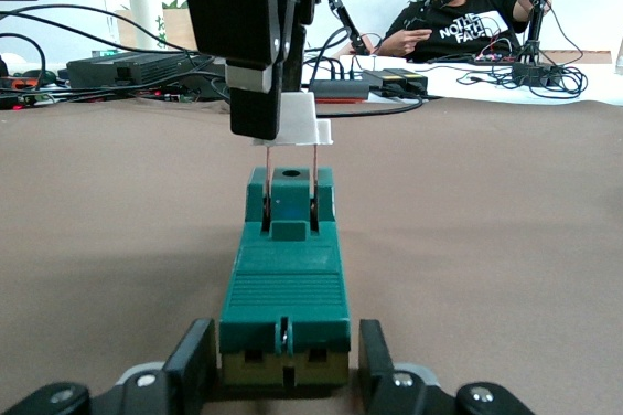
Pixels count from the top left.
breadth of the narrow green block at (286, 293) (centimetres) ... 4.3
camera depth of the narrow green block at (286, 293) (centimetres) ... 15.3
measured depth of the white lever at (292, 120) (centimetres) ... 21.7
